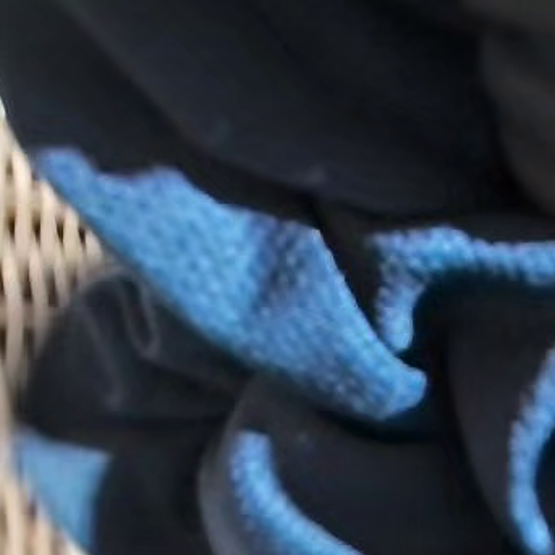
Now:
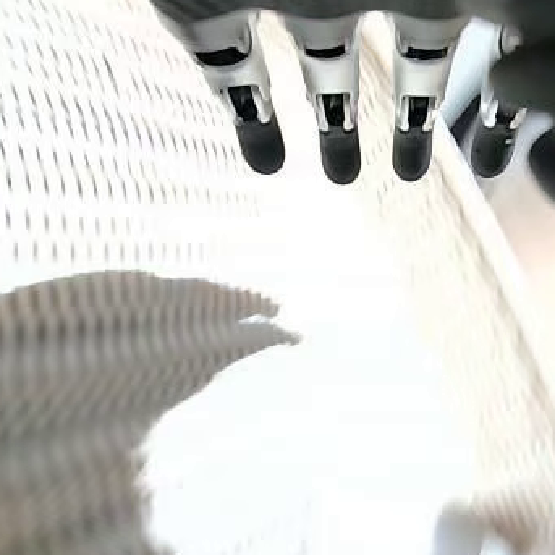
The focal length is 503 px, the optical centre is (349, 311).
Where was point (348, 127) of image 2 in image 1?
moved
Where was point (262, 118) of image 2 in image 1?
moved
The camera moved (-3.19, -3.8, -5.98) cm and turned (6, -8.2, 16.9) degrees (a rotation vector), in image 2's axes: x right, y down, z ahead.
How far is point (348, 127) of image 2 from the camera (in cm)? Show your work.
In image 1: it moved, so can't triangulate
Depth by eye: about 15.1 cm
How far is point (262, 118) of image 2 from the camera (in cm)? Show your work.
In image 1: it moved, so can't triangulate
Depth by eye: about 14.3 cm
